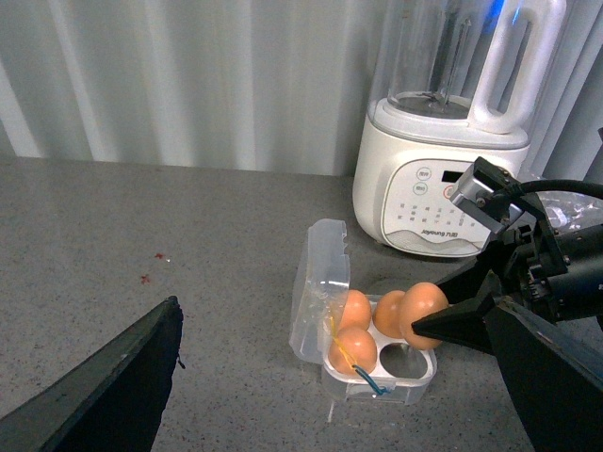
From the viewpoint of this photo, the surface at <548, 25> is 378mm away.
The real-world distance between the surface at <150, 125> and the surface at <548, 25> is approximately 616mm.
From the viewpoint of this photo, the surface at <258, 59> is 625mm away.
The direct distance between the surface at <497, 259> and the surface at <258, 59> works out to 507mm.
Between the surface at <360, 323> and the surface at <409, 302>, the distance is 55mm.
The surface at <497, 259> lies at roughly 290mm from the camera.
